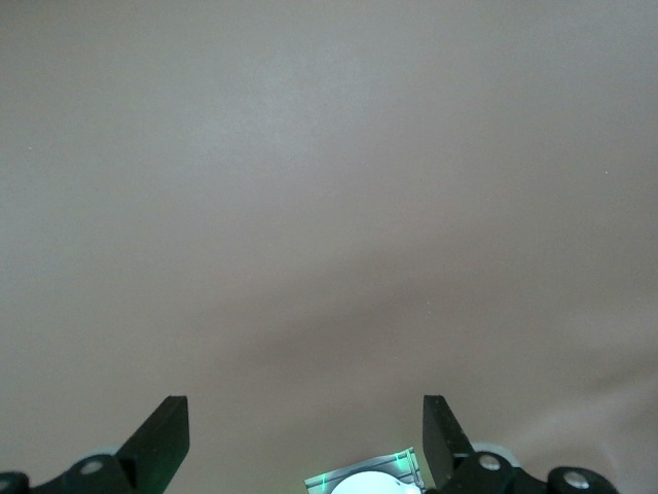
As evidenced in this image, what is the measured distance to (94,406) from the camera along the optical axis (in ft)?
2.052

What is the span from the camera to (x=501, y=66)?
567mm

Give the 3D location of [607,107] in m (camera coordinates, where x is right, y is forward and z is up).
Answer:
(0.411, 0.590, 0.215)

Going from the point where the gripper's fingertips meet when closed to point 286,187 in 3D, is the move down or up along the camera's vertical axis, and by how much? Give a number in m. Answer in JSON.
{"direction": "up", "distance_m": 0.155}

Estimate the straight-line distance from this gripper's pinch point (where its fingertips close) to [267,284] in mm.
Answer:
451

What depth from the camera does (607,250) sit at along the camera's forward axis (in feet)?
2.081

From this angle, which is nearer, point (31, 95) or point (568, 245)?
point (31, 95)

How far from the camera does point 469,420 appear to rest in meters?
0.678

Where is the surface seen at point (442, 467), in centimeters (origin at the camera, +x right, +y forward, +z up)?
(3.4, 12.3, -6.7)

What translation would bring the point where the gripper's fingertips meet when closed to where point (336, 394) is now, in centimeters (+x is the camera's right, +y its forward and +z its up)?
(1.8, 48.6, -17.2)

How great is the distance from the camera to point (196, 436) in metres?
0.649

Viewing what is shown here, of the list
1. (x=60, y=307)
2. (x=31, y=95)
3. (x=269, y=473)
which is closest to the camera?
(x=31, y=95)

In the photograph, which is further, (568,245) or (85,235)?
(568,245)

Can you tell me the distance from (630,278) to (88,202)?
2.783 feet

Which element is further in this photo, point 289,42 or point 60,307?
point 60,307

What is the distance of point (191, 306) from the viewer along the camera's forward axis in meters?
0.605

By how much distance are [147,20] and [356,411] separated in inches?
25.72

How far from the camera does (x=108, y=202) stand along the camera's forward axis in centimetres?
56.7

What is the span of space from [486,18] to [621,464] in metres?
0.793

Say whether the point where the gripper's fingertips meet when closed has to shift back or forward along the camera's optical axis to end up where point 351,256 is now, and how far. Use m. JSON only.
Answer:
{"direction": "forward", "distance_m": 0.443}

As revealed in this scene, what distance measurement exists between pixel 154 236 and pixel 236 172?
0.503 feet

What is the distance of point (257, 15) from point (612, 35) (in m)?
0.506

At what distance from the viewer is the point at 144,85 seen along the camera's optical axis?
0.540 metres

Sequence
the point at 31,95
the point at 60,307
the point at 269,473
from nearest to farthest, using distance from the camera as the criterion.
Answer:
the point at 31,95
the point at 60,307
the point at 269,473

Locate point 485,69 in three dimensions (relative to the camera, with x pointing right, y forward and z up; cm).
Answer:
(22.0, 56.7, 26.1)

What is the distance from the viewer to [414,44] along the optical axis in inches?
21.81

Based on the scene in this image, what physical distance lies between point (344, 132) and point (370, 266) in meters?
0.201
